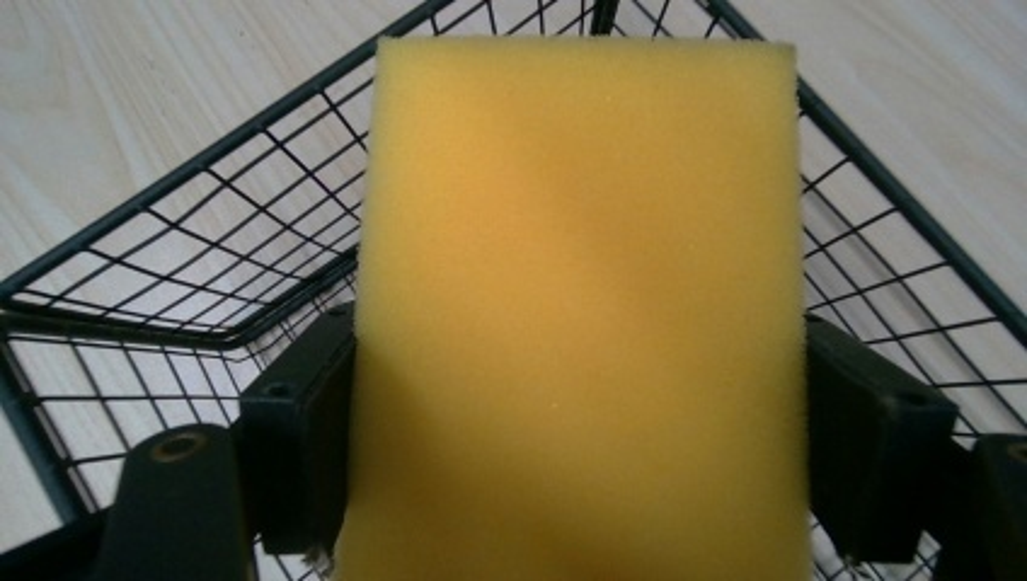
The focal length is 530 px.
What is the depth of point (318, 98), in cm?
18.5
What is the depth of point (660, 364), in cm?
7.6
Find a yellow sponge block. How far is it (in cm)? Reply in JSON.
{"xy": [580, 451], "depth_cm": 7.6}
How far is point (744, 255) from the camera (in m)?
0.08
